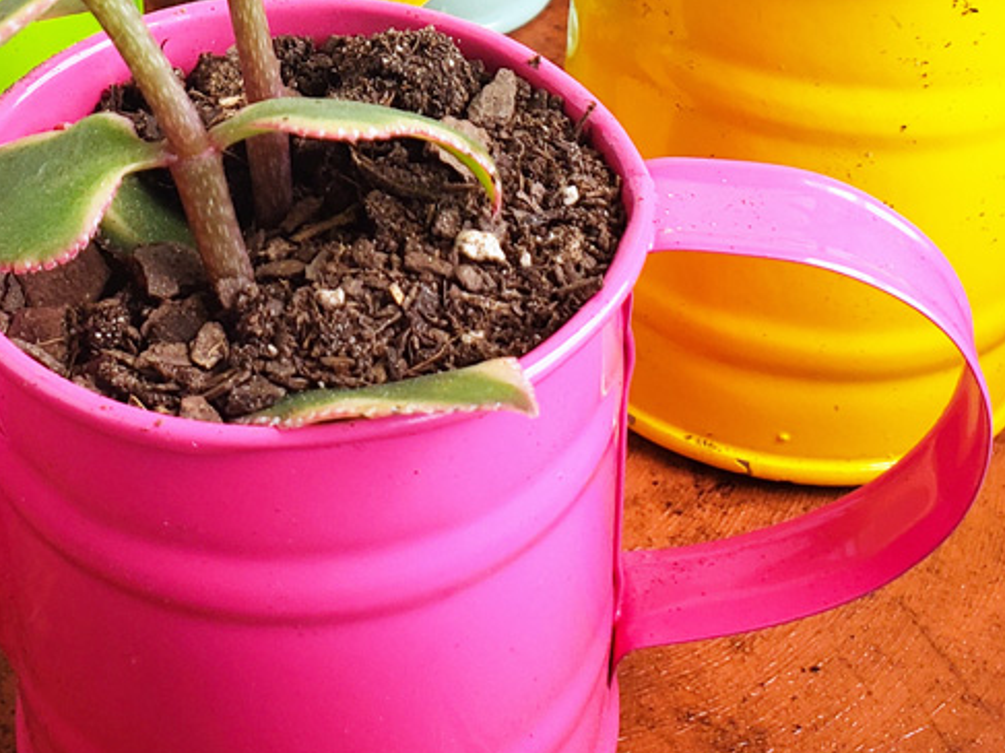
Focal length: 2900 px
In this photo, of the watering can handle @ (865, 512) and the pink watering can @ (242, 568), the more distant one is the watering can handle.
In this photo, of the surface at (492, 607) and the surface at (731, 291), the more distant one is the surface at (731, 291).
From where the picture was taken, the surface at (498, 77) is about 30.7 cm away.
Along the camera's viewing axis, the surface at (785, 114) is 34.6 cm out.
